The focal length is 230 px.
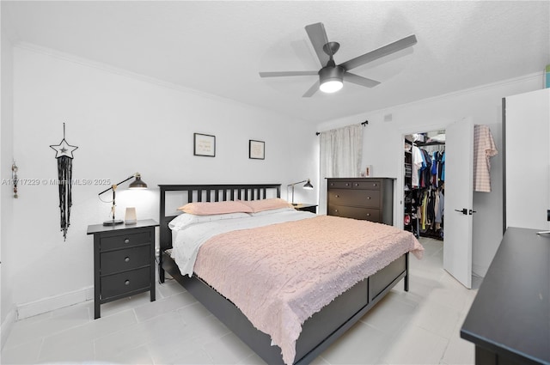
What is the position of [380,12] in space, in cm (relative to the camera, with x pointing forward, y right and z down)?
(177, 81, -131)

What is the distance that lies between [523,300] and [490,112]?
354 cm

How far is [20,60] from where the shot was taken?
86.0 inches

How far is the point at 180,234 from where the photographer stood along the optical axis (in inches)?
98.1

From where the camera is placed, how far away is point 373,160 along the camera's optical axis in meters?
4.37

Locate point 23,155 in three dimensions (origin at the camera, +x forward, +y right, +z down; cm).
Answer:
(221, -242, -26)

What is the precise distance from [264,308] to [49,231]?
2438 millimetres

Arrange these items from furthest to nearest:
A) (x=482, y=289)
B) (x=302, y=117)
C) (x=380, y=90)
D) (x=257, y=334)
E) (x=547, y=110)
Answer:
(x=302, y=117) → (x=380, y=90) → (x=547, y=110) → (x=257, y=334) → (x=482, y=289)

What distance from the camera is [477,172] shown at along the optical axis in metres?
2.97

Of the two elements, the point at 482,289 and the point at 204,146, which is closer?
the point at 482,289

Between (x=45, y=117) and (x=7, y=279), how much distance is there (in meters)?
1.54

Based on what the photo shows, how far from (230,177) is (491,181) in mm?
3725

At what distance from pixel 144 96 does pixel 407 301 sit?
389 centimetres

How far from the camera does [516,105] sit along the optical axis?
7.57 ft

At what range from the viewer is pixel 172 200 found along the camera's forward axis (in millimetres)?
3145

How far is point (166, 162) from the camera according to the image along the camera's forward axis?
10.1 ft

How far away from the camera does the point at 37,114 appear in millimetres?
2264

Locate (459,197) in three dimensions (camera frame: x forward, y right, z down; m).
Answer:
(2.98, 2.40, 0.20)

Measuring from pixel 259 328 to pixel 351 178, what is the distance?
3.38 metres

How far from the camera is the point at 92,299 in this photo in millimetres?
2520

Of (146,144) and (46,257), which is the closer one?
(46,257)

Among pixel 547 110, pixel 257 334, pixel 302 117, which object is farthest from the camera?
pixel 302 117

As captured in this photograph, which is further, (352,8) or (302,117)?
(302,117)
